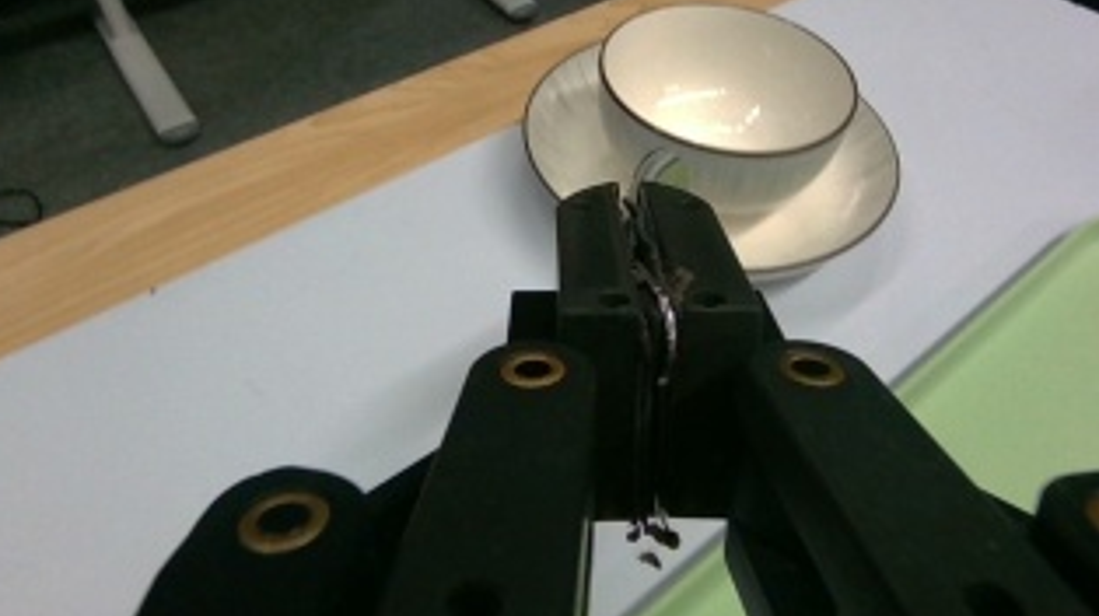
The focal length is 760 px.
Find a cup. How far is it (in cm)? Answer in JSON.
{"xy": [729, 99], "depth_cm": 38.1}
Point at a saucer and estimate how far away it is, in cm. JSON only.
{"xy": [831, 215], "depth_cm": 35.3}
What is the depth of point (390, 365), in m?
0.308
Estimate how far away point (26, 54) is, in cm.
153.9
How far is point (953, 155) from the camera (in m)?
0.417
